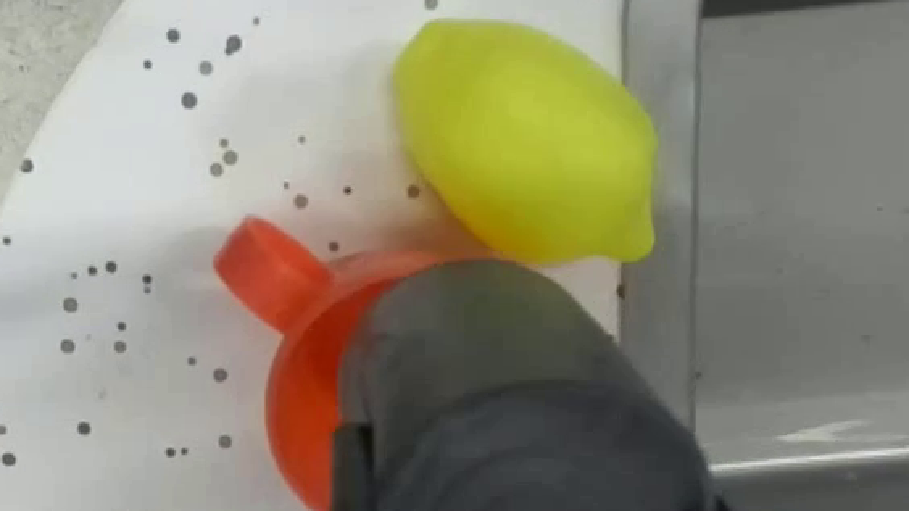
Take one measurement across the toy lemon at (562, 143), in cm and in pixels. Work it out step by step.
True size ≈ 4.7 cm
Edges: (402, 138), (655, 146)
Size in pixels = √((655 - 402)² + (146 - 138)²) = 253 px
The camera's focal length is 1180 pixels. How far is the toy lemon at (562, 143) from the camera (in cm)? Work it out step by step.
Distance = focal length × true size / size in pixels = 1180 × 4.7 / 253 = 21.9 cm
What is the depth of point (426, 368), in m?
0.156
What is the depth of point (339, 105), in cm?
24.5
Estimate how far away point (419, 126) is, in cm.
22.5
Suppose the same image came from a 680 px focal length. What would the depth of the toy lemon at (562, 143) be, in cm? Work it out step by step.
Distance = focal length × true size / size in pixels = 680 × 4.7 / 253 = 12.6 cm
